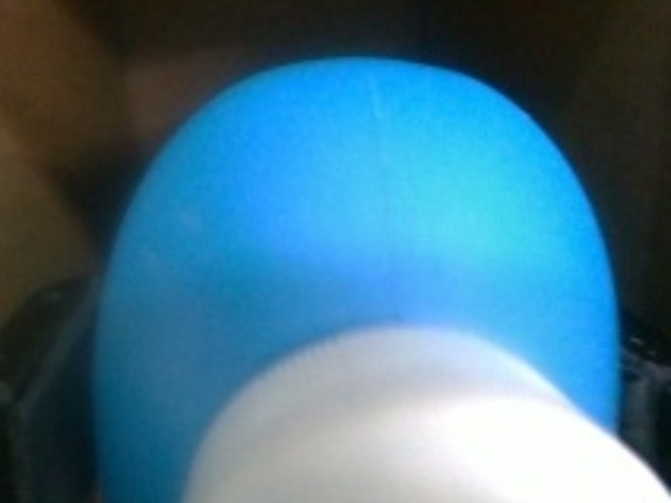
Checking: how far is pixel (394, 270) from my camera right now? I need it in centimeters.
approx. 7.3 centimeters
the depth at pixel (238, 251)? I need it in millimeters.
approx. 73 millimeters
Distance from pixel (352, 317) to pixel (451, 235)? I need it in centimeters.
approx. 1.4 centimeters
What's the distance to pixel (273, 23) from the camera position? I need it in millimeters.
approx. 225 millimeters
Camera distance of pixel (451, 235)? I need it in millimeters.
approx. 76 millimeters
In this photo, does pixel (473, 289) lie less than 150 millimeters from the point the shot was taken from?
yes
